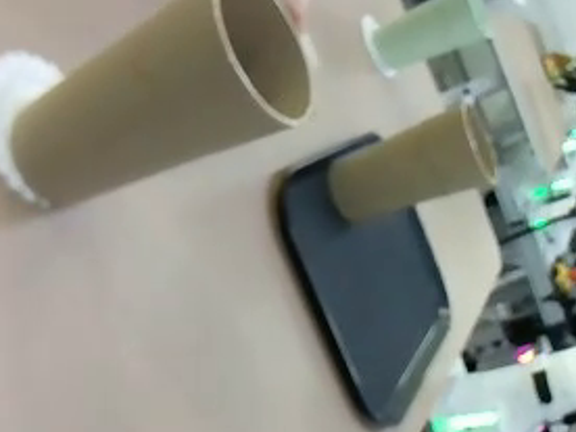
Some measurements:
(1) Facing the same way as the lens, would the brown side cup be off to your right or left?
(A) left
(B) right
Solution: A
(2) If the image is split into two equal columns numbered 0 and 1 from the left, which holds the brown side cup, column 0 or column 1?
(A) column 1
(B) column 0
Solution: B
